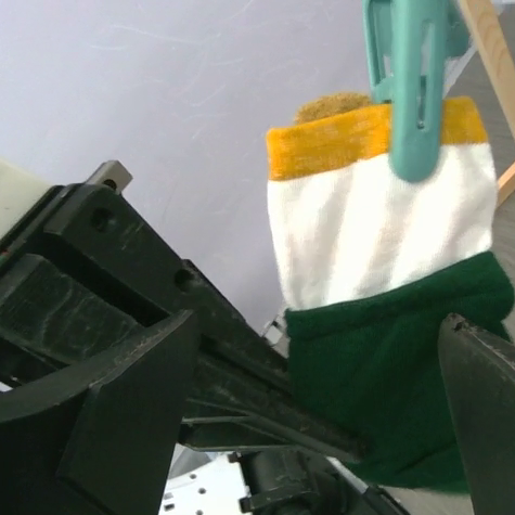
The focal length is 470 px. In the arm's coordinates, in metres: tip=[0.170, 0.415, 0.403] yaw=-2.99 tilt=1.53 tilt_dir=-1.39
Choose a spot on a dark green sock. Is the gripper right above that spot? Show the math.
Dark green sock: at (362, 363)
Going straight down, the gripper lands at: (314, 322)
Gap right in the image ≈ 0.009 m
Gap up in the image ≈ -0.013 m
Image right, in the arm's axes = (cos(yaw), sin(yaw)) = (cos(-2.99), sin(-2.99)) = (-0.989, -0.151)
Image up, in the arm's axes = (-sin(yaw), cos(yaw)) = (0.151, -0.989)
Move = gap right × image right + gap up × image up = 0.009 × (-0.989, -0.151) + (-0.013) × (0.151, -0.989) = (-0.011, 0.011) m
Target = tip + move = (0.170, 0.415) + (-0.011, 0.011) = (0.159, 0.426) m
Distance to move = √((-0.011)² + 0.011²) = 0.016 m
Lined up (within 0.02 m)? 0.016 < 0.02, so yes
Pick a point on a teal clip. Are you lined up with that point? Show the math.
Teal clip: at (416, 35)
Going straight down, the gripper lands at: (314, 322)
Gap right in the image ≈ 0.062 m
Gap up in the image ≈ 0.040 m
Image right, in the arm's axes = (cos(yaw), sin(yaw)) = (cos(-2.99), sin(-2.99)) = (-0.989, -0.151)
Image up, in the arm's axes = (-sin(yaw), cos(yaw)) = (0.151, -0.989)
Move = gap right × image right + gap up × image up = 0.062 × (-0.989, -0.151) + 0.040 × (0.151, -0.989) = (-0.055, -0.049) m
Target = tip + move = (0.170, 0.415) + (-0.055, -0.049) = (0.115, 0.366) m
Distance to move = √((-0.055)² + (-0.049)²) = 0.074 m
Lined up (within 0.02 m)? 0.074 ≥ 0.02, so no
